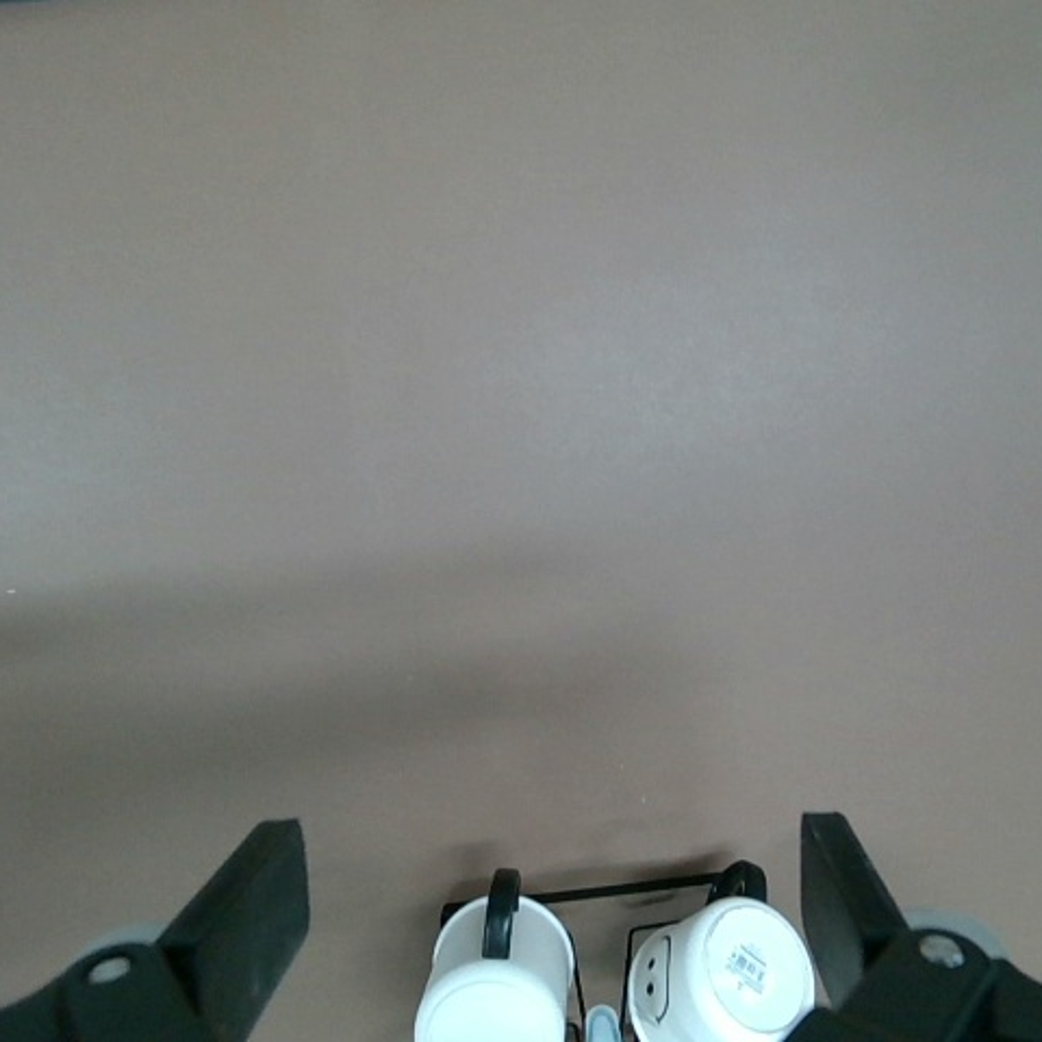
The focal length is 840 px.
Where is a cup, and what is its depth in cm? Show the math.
Position in the image: (502, 956)
Edges: (435, 956), (572, 956)
Span in the image = 572 - 435 = 137 px
Actual span: about 8.7 cm
Distance = focal length * actual span / span in the image = 840 * 8.7 / 137 = 53.3 cm
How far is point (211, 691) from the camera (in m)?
0.60
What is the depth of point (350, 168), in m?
0.57
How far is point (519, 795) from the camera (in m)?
0.62
